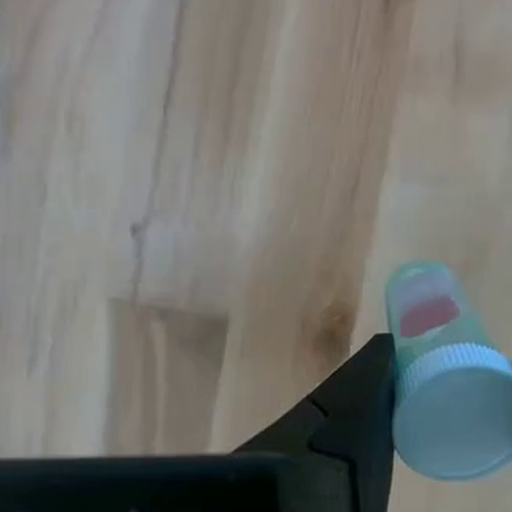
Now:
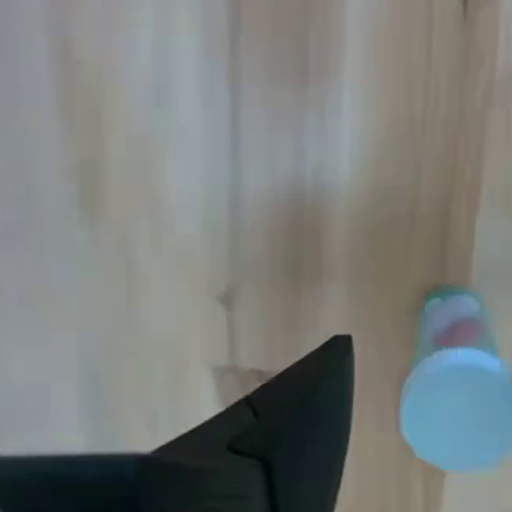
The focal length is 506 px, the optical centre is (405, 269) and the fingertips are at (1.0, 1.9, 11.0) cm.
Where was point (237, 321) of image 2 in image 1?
[144, 252]
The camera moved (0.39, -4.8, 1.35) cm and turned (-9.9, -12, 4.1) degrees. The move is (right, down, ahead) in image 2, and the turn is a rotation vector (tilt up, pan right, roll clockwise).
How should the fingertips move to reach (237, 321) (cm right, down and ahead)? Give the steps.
In image 1: (144, 252)
Lens distortion: small
With the camera's turn undone = (144, 252) rotated by (9.9, 12, -4.1) degrees = (260, 182)
Parallax in y = 182 - 321 = -139 px
Pixels from centre = 182 - 269 = -87 px
Depth = (focal length * move down - pixels from centre * move ahead) / parallax = (506 * (-4.8) - (-87) * 1.35) / (-139) = (-2428.8 - (-117.45)) / (-139) = -2311.35 / (-139) = 16.6 cm
Right of the camera = (x - centre x) * depth / focal length = (237 - 405) * 16.6 / 506 = -5.5 cm
Down from the camera = (y - centre y) * depth / focal length = (321 - 269) * 16.6 / 506 = 1.7 cm
From the fingertips = (right, down, depth) - fingertips = (-5.5, 1.7, 16.6) - (1.0, 1.9, 11.0) = (-6.5, -0.2, 5.6) cm
Between the fingers? no
